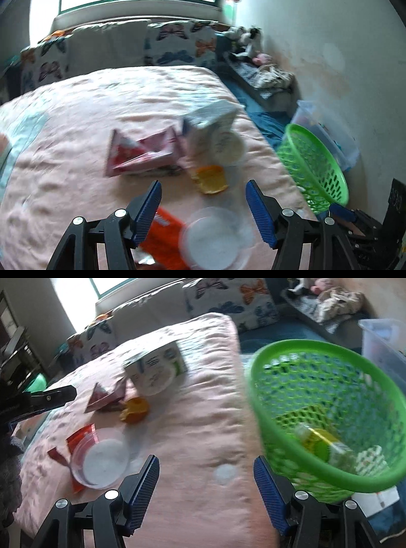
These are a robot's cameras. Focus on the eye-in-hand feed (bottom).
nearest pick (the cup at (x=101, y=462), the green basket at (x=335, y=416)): The cup
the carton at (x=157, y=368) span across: 102mm
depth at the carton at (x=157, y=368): 298mm
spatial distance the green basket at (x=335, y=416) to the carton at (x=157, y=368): 367mm
